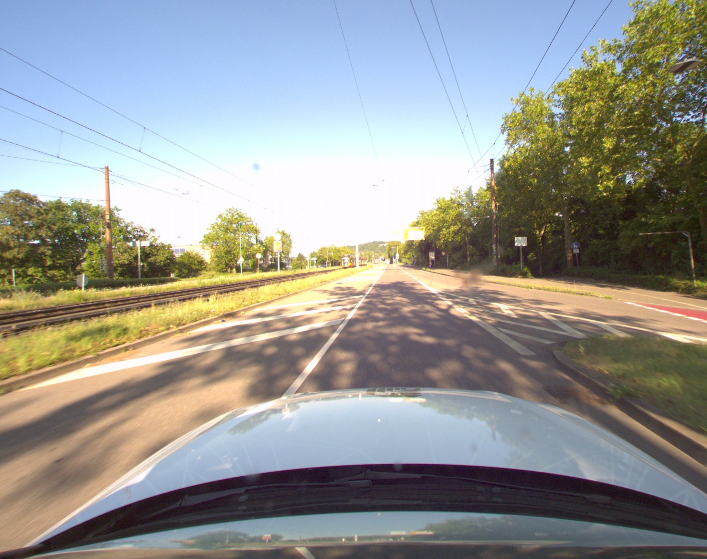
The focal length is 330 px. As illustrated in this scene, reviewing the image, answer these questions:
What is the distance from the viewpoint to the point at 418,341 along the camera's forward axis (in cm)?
636

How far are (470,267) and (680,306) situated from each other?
29.9 metres

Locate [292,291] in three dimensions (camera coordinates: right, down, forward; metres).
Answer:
(-2.84, 0.55, 16.65)

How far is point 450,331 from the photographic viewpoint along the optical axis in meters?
7.15

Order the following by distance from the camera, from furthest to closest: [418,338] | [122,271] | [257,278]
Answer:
[122,271] > [257,278] > [418,338]

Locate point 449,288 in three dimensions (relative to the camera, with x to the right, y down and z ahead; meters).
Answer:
(5.53, 0.49, 18.52)

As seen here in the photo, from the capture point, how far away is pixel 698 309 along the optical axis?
9.83 metres

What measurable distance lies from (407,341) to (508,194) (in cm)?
3433

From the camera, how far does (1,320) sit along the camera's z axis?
11806 mm

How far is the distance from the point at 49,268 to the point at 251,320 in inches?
1943

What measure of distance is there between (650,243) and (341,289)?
56.1ft

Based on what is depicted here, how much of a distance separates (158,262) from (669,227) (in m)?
62.3

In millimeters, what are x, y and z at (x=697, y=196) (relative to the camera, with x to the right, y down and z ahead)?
(17147, -4060, 14640)

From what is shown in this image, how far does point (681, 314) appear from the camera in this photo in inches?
354

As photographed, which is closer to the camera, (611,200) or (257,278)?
(611,200)

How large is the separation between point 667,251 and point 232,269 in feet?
227

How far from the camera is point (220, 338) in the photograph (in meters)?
7.33

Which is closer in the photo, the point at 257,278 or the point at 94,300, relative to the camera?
the point at 94,300

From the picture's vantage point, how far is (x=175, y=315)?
27.9 feet

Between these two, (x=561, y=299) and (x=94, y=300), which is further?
(x=94, y=300)

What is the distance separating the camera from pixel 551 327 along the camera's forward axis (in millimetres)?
7366

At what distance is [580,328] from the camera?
23.5 feet

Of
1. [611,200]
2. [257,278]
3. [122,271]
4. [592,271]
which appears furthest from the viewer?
[122,271]
